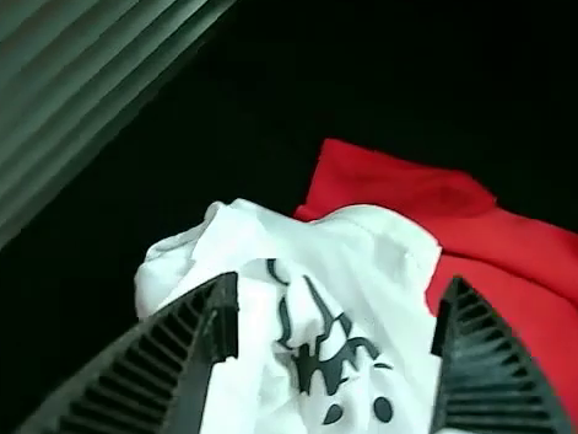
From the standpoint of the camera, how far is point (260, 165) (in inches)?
17.41

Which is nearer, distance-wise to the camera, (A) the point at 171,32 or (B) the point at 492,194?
(B) the point at 492,194

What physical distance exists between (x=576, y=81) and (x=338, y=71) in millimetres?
177

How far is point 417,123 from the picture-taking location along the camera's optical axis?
41.4 centimetres

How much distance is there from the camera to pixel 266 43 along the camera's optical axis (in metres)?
0.50

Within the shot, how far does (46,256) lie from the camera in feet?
1.55

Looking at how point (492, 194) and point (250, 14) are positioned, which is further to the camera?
point (250, 14)

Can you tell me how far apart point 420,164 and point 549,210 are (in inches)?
3.58

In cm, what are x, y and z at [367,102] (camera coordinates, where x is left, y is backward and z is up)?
(-6.2, -43.6, 9.0)

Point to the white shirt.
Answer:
(308, 354)

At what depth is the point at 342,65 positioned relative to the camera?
460mm

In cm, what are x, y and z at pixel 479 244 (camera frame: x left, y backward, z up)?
(-12.3, -35.8, -1.7)

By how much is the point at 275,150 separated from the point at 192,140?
0.264ft

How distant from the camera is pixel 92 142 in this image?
19.75 inches

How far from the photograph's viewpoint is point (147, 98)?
1.690 ft

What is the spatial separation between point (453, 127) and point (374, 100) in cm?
6.6

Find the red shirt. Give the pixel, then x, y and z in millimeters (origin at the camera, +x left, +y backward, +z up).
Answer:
(543,279), at (-157, -343, -39)

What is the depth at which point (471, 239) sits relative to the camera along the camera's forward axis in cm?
36.0
